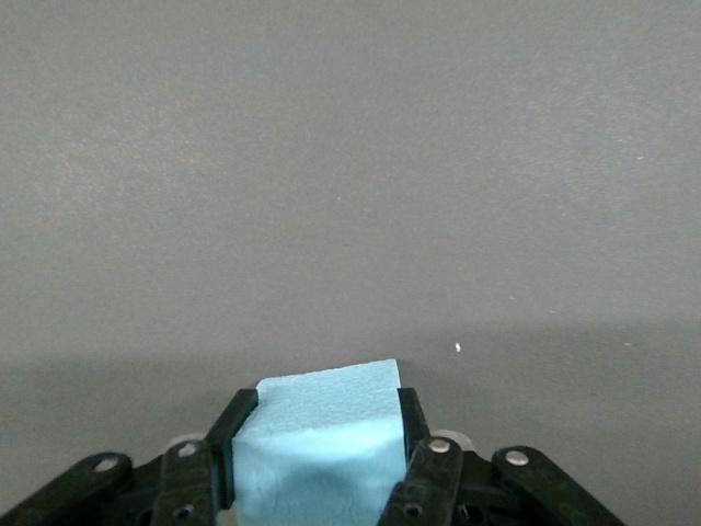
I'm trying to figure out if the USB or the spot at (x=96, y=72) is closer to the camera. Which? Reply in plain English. No USB in view, so I can't say.
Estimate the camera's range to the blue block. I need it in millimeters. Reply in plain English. Roughly 124 millimetres from the viewpoint.
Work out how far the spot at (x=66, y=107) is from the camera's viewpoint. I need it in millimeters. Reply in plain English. Somewhere near 177 millimetres.
